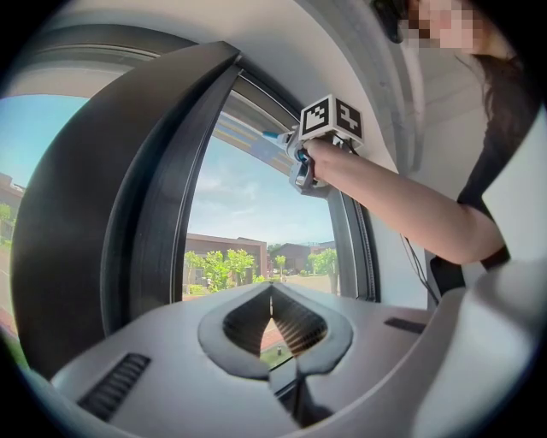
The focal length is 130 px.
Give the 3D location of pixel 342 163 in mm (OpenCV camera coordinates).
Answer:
(113, -86, 179)

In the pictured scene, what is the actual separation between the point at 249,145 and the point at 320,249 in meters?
0.575

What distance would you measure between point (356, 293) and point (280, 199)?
0.643 m

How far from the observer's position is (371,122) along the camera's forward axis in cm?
46.4

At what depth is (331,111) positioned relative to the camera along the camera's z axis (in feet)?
0.448

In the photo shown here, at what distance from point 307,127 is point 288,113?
342 mm

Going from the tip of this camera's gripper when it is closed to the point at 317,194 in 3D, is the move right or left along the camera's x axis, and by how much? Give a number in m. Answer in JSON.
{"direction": "right", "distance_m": 0.084}

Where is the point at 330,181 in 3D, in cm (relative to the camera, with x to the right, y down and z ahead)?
(10.2, -6.3, 20.5)

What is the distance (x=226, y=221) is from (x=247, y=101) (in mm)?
426

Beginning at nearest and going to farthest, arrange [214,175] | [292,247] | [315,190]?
[315,190] < [214,175] < [292,247]

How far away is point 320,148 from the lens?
0.195 m

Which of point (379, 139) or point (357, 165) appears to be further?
point (379, 139)

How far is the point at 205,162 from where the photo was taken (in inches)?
13.33

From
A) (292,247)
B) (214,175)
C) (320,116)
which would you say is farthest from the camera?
(292,247)

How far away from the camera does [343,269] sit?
0.653 metres

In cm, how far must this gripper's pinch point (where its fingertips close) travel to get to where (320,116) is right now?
21.5

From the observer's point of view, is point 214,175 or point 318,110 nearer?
point 318,110

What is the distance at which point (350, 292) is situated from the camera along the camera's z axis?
1.924ft

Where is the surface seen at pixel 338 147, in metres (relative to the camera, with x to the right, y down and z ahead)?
(0.115, -0.121, 0.190)

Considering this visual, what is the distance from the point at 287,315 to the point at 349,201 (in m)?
0.789

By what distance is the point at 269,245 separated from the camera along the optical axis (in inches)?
17.45

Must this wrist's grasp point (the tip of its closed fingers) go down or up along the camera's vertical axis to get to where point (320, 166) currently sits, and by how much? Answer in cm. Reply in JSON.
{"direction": "up", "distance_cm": 14.3}

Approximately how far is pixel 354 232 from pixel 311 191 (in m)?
0.582

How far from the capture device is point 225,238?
1.158 feet

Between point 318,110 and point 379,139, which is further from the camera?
point 379,139

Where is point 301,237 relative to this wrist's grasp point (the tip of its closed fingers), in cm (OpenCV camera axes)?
(12.5, 3.0, 43.7)

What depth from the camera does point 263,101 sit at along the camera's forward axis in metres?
0.362
